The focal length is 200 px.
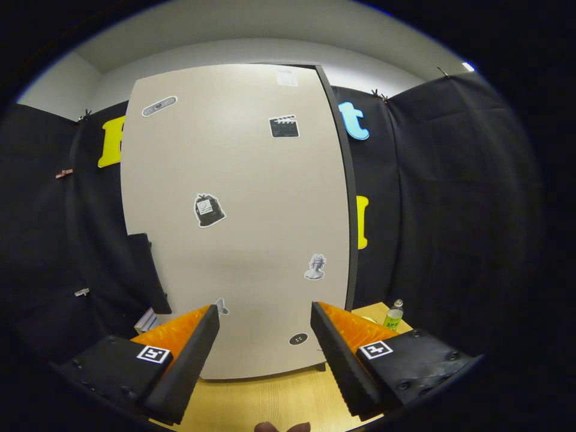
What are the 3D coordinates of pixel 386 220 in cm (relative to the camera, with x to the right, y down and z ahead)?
(56.8, 2.4, 102.9)

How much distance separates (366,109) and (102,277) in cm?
174.0

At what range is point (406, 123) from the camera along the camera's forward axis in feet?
2.946

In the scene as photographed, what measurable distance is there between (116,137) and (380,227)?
1.447 metres

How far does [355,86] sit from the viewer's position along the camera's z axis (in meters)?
0.954

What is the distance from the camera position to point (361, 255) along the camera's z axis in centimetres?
101.5

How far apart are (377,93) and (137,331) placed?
1.815 metres

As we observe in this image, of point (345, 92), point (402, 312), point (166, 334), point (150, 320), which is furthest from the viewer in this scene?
point (345, 92)

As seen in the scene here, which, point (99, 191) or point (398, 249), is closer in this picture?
point (99, 191)

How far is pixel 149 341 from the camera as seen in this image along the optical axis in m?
0.067

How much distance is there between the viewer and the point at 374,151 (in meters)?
0.975

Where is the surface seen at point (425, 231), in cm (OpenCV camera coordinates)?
(77.2, 8.9, 89.6)

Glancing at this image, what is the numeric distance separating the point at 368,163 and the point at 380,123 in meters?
0.348

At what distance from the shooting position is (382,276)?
1072 millimetres

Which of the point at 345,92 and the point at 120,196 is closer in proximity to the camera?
the point at 120,196

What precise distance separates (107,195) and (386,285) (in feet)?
5.381

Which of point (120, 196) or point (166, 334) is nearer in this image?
point (166, 334)

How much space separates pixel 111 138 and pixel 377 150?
1361mm

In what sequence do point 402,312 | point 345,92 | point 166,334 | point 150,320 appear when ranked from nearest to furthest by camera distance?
point 166,334
point 150,320
point 402,312
point 345,92

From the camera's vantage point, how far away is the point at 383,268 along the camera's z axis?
1.065 meters

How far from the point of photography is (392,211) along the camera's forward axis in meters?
1.033

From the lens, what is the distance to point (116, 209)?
1.970ft

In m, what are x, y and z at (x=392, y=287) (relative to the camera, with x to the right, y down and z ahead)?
(0.709, 0.520, 1.091)
